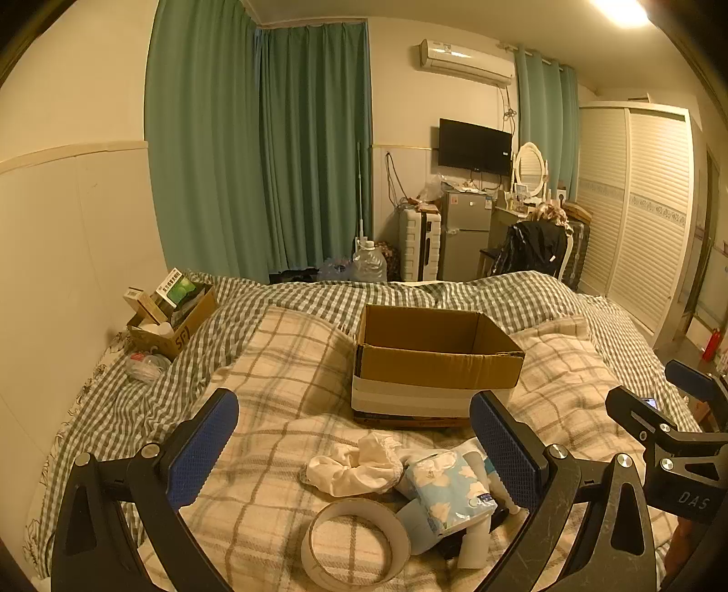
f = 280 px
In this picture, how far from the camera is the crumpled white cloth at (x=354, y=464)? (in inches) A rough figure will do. about 9 in
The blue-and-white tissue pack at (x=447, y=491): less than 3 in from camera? no
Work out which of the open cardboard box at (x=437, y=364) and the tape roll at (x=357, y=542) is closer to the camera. the tape roll
